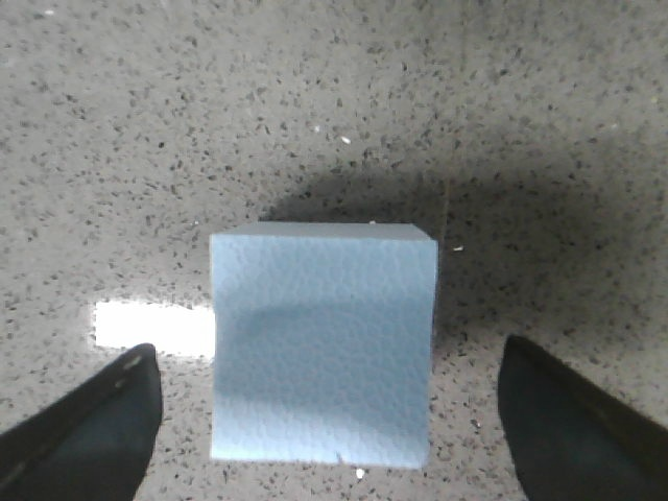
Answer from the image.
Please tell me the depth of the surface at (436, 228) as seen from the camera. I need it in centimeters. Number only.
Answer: 19.3
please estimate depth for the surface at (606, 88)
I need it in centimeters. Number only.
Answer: 18.7
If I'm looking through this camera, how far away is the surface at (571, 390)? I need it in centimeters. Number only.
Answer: 9.0
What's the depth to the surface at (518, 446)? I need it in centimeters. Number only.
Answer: 10.9
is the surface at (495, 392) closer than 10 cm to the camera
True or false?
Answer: false
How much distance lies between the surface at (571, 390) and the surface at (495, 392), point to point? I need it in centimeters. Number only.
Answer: 11.3
